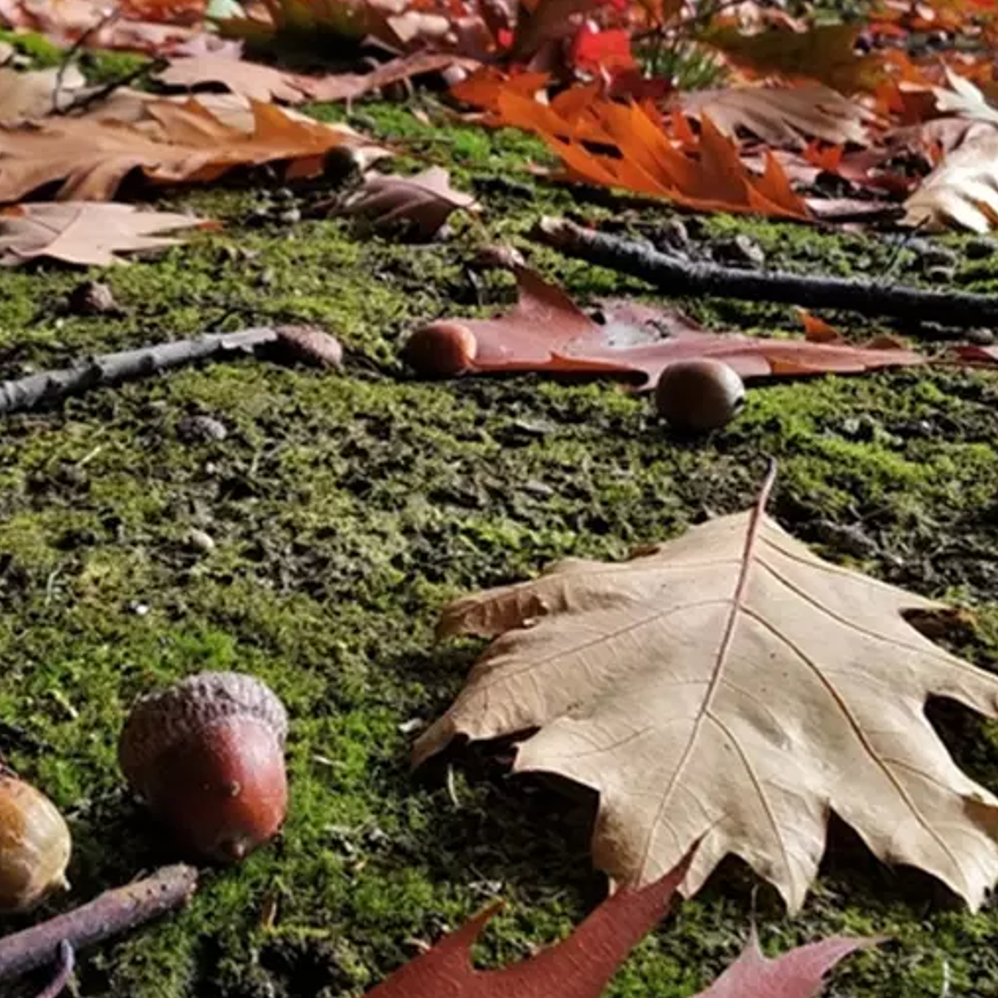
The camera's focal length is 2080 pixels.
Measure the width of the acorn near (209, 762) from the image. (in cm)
2.3 centimetres
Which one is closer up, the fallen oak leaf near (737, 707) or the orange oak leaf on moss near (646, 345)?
the fallen oak leaf
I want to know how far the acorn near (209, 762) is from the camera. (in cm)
29.1 centimetres
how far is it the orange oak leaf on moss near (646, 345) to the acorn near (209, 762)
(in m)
0.208 metres
